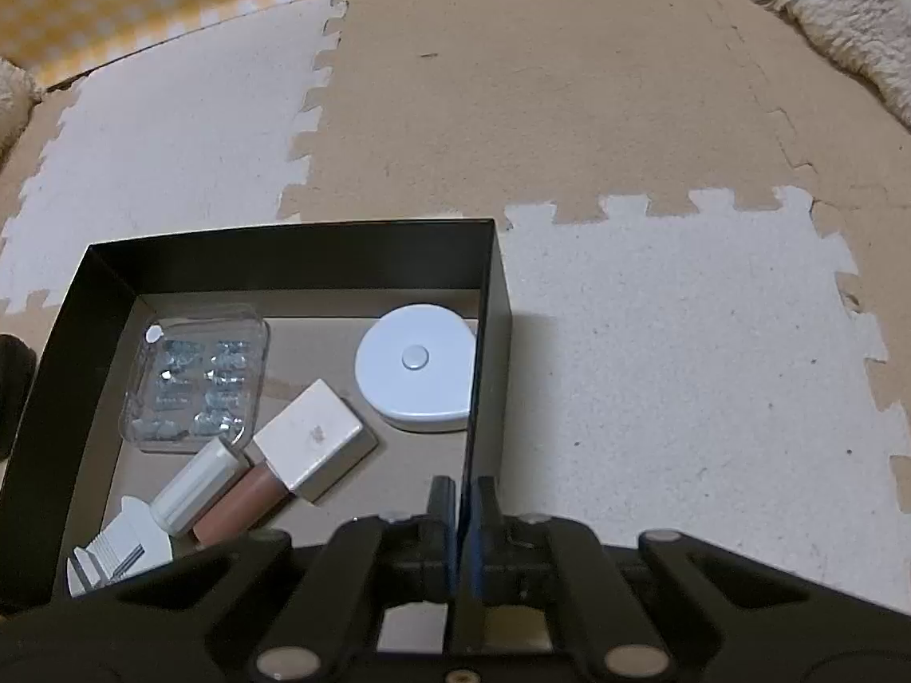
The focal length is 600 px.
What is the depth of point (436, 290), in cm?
24.9
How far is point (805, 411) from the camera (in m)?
0.223
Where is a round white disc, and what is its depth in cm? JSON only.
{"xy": [417, 369], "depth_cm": 23.8}
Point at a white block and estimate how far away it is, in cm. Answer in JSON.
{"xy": [312, 436], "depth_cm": 22.7}
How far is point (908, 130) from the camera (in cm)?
28.4
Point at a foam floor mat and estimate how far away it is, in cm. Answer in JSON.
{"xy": [695, 367], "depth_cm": 24.1}
